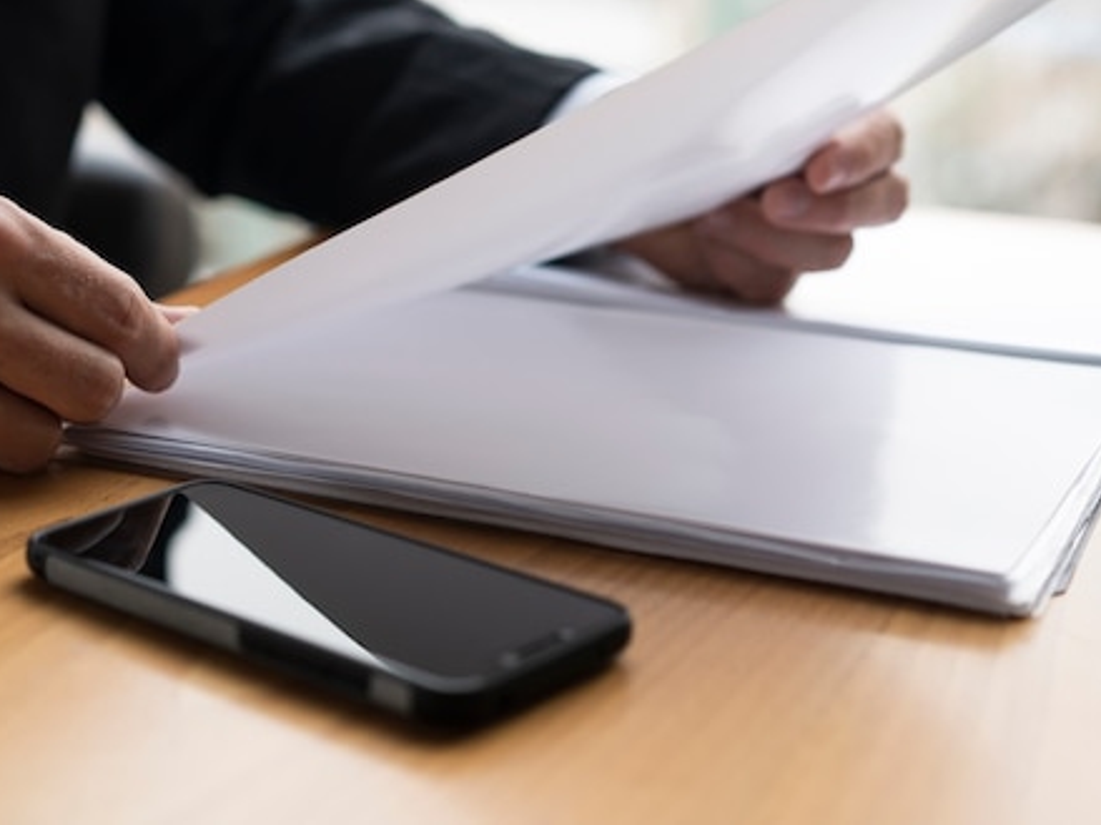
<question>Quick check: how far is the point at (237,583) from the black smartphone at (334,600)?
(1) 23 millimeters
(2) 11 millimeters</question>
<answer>1</answer>
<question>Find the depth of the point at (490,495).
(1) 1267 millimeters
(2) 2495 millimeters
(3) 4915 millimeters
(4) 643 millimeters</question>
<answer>4</answer>
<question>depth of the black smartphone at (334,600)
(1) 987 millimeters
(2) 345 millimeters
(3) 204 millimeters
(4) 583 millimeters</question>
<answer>4</answer>
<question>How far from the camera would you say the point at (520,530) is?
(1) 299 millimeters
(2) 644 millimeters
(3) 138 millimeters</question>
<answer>2</answer>
